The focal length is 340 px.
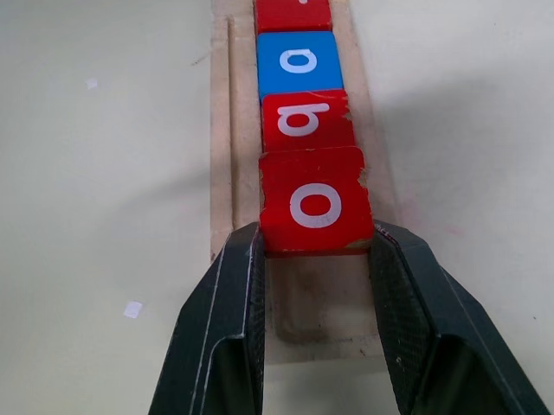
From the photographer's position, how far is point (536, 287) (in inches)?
4.21

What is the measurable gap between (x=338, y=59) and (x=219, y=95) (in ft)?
0.161

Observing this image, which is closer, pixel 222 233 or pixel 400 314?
pixel 400 314

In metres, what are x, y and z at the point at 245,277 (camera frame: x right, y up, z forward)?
(-0.005, -0.014, 0.069)

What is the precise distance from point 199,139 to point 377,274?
3.25 inches

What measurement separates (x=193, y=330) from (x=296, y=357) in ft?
0.153

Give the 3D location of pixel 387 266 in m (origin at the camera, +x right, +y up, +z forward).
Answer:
(0.026, -0.014, 0.078)

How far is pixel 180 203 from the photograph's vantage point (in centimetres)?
12.2

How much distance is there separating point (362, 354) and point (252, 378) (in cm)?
4.4

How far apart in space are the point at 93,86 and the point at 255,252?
0.116m

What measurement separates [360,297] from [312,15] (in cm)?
11.5

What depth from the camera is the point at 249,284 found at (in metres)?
0.068

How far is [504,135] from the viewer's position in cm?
12.8

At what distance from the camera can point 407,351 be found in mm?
66

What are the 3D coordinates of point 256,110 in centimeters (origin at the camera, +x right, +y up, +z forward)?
(-0.6, 3.8, 13.3)

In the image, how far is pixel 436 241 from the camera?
0.370 feet

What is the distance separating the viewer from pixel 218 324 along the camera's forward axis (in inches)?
2.39

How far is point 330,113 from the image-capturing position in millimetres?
113

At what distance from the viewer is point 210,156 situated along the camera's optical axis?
0.128 meters

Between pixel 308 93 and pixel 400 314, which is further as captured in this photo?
pixel 308 93
